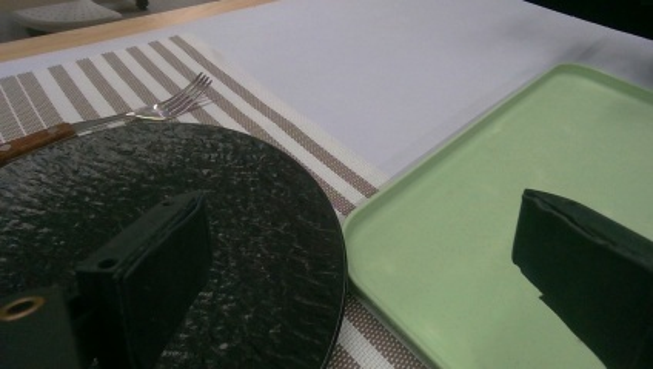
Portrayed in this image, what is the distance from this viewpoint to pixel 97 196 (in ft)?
0.622

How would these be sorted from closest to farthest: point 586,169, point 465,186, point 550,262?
point 550,262 → point 465,186 → point 586,169

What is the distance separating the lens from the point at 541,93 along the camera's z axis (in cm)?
33.9

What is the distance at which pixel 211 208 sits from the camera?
19.6cm

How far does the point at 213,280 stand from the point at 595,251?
0.155m

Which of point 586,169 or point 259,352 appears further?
point 586,169

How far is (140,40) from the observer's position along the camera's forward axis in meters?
0.350

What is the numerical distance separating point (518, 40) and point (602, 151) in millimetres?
227

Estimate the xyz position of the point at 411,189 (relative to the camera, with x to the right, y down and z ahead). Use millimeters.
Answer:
(58, 4, 228)

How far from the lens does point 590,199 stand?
0.239m

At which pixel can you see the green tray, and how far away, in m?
[493,231], 0.211 m

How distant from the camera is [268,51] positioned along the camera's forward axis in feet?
1.178

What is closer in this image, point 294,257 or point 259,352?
point 259,352

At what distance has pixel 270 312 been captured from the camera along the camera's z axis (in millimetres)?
155

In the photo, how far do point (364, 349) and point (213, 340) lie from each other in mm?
70

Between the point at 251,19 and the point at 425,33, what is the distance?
0.222 m

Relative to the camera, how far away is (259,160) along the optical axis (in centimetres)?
21.3

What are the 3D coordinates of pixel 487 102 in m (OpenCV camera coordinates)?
(0.156, -0.080, 0.324)
